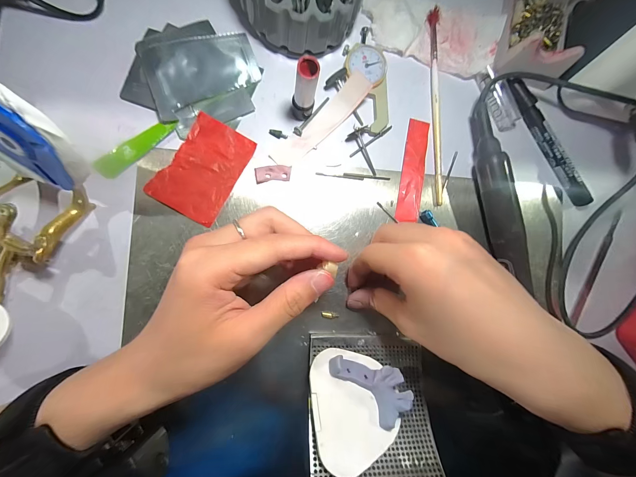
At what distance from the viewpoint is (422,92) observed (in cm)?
26.4

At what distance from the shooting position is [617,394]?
151mm

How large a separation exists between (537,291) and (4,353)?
1.511 feet

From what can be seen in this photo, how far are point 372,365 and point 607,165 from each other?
1.068ft

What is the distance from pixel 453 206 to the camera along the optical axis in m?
0.26

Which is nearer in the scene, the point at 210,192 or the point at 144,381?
the point at 144,381

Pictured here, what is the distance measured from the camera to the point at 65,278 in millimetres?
215

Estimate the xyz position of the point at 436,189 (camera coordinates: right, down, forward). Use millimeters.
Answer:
(112, -46, 260)

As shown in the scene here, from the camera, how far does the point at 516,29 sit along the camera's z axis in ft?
0.88

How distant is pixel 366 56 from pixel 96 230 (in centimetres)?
27.2

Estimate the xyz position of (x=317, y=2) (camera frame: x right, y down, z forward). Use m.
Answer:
(0.000, -0.172, 0.200)

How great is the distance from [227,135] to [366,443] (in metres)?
0.26

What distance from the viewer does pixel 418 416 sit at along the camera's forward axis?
22.4 cm

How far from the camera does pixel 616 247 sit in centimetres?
28.7

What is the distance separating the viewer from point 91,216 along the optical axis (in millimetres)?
220

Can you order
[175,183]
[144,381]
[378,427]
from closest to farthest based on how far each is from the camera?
[144,381] < [378,427] < [175,183]

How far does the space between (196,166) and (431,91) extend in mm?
228

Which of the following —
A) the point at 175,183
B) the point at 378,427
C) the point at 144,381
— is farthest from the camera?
the point at 175,183

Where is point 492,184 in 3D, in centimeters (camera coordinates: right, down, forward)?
(15.6, -4.9, 24.5)

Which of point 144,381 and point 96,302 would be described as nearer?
point 144,381

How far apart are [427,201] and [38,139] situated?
11.09 inches

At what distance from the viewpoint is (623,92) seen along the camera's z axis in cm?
24.5

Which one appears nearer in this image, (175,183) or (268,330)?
(268,330)
